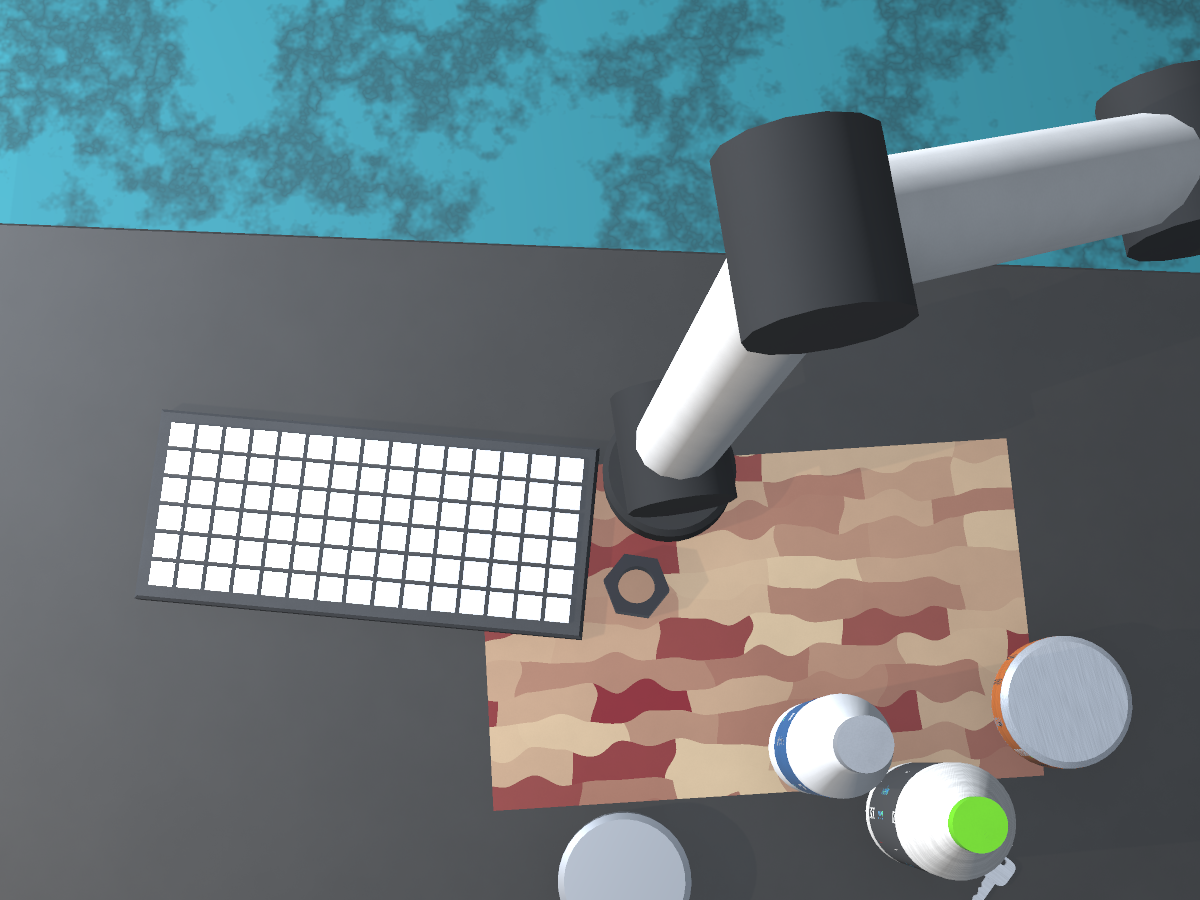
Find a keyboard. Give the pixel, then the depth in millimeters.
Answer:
(369,524), 1096 millimeters

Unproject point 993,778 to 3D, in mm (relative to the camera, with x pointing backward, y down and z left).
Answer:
(-943, 190, -227)

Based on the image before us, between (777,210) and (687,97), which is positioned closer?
(777,210)

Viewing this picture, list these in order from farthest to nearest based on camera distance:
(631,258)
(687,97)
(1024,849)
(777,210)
1. (687,97)
2. (631,258)
3. (1024,849)
4. (777,210)

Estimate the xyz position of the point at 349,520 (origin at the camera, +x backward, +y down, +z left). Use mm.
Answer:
(-1100, 47, 169)

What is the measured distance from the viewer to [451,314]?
1.141m

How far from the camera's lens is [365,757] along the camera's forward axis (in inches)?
42.70

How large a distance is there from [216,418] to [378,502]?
0.127m

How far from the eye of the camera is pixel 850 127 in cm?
60.1

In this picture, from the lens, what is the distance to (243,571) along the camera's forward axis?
1.091m

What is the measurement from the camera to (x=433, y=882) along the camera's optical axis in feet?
3.507

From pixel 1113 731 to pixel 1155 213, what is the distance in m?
0.440

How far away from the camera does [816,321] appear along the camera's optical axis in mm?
602

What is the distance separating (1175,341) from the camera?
1132mm

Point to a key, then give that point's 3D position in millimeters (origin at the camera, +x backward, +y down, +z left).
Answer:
(995,878), at (-1062, 279, -257)

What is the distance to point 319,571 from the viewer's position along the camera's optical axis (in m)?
1.093

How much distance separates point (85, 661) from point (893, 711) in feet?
1.780

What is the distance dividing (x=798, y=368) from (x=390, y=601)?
322 millimetres

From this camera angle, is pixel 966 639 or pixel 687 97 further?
pixel 687 97
